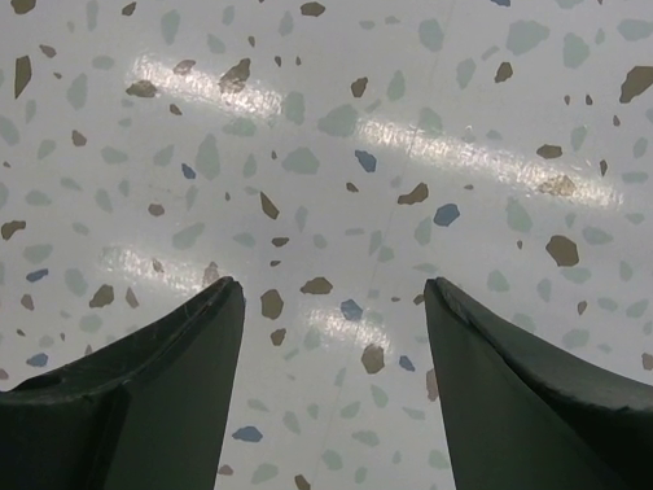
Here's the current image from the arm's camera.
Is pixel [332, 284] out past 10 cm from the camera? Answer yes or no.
yes
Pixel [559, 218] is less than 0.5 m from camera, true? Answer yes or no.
yes
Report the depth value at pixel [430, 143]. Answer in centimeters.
29.4 cm
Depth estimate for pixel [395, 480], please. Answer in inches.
12.9 in
